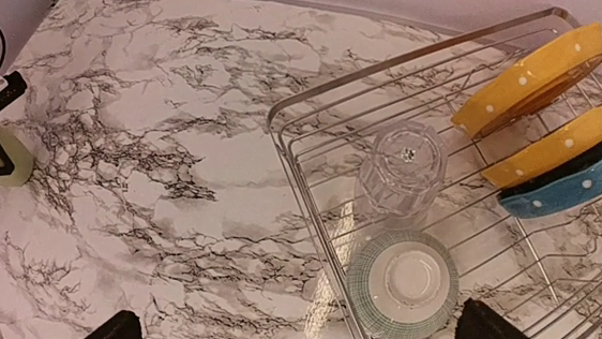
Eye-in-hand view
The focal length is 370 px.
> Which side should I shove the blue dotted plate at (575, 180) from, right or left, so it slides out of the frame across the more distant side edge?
right
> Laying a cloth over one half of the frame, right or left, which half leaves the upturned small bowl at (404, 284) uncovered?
left
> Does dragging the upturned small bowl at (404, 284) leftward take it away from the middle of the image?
no
